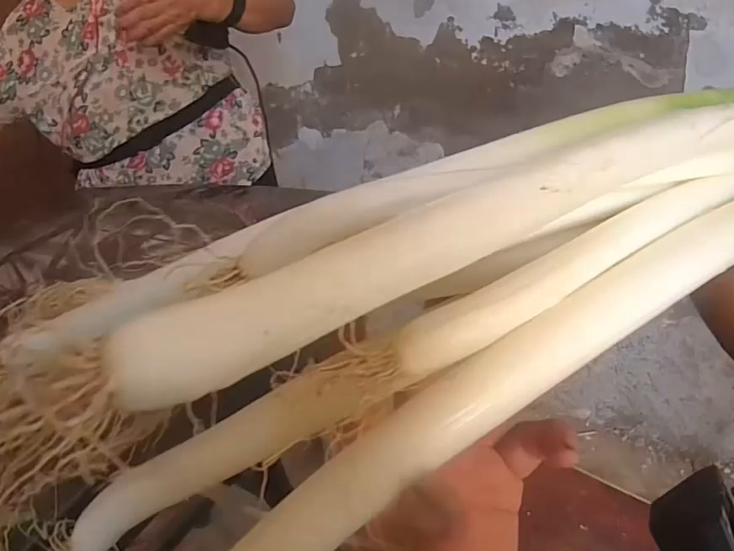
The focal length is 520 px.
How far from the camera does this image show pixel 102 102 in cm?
73.9

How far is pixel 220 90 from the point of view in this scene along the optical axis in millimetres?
873

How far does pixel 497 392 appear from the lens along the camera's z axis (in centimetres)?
12.7

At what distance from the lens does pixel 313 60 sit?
1.177m

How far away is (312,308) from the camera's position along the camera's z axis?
0.096 metres

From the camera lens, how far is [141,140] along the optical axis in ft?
2.582

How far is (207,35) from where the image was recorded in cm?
71.3
